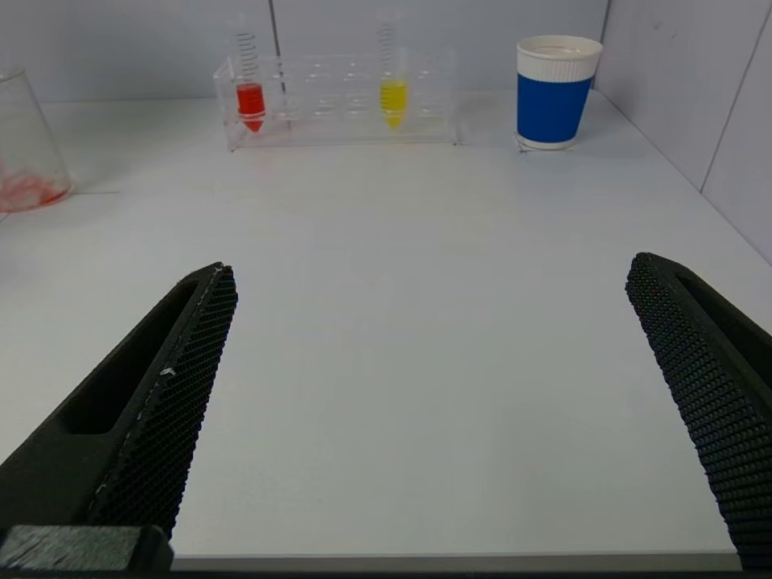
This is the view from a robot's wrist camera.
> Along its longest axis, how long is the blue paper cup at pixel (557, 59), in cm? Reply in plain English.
The actual length of the blue paper cup at pixel (557, 59) is close to 11.1 centimetres.
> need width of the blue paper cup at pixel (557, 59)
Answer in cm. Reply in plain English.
The physical width of the blue paper cup at pixel (557, 59) comes out to 6.3 centimetres.
